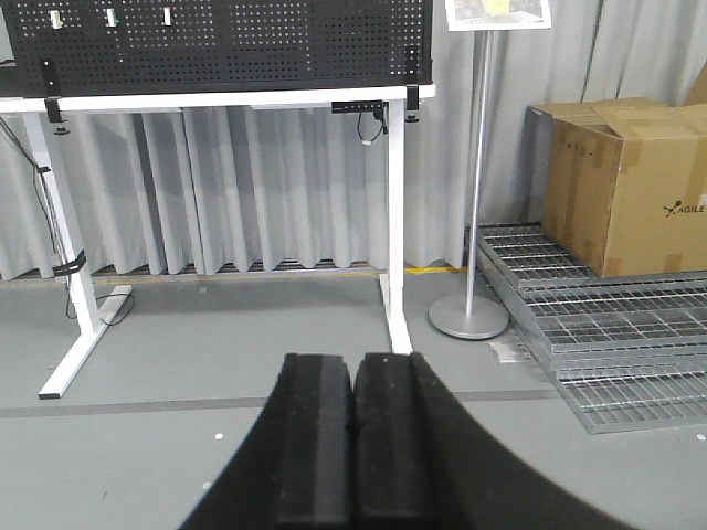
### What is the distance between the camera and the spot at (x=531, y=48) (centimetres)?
209.4 centimetres.

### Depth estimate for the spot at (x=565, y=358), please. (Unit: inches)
61.4 inches.

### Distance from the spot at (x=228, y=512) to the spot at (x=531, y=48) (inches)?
89.9 inches.

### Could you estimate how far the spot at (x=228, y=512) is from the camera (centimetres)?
7.2 centimetres.

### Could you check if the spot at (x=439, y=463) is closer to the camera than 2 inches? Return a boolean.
False

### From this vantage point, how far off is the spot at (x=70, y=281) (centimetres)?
176.5 centimetres.

